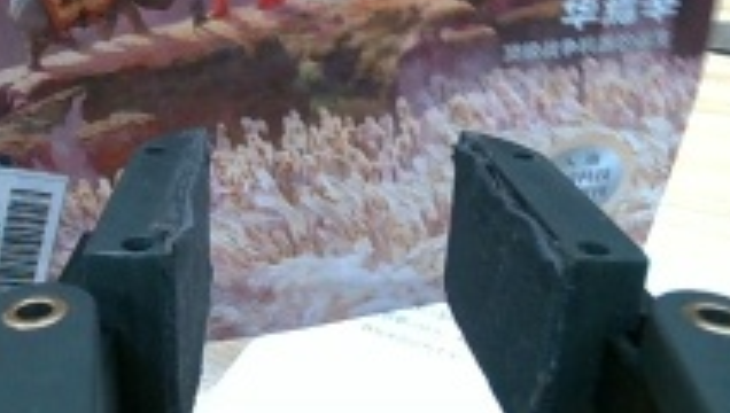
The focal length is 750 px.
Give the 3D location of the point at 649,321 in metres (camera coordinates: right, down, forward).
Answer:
(0.026, 0.011, 0.075)

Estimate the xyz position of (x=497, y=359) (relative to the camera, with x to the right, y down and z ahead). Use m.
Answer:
(0.015, 0.018, 0.093)

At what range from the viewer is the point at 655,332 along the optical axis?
73 mm

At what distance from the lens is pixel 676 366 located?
0.223 ft

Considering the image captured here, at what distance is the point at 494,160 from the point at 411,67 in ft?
0.390

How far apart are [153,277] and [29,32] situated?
13.3 cm

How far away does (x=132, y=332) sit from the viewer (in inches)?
2.92

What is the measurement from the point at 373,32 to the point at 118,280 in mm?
145

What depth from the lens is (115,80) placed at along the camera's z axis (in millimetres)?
191

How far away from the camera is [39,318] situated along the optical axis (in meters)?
0.070

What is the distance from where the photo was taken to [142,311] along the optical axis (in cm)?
7.4

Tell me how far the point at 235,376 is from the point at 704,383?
0.141 m

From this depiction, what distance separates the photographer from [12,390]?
0.191 feet

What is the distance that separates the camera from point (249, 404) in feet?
0.597

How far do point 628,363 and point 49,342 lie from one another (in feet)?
0.179

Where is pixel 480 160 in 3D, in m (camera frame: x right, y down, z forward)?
(0.015, -0.006, 0.101)

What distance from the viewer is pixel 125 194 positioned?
86 mm
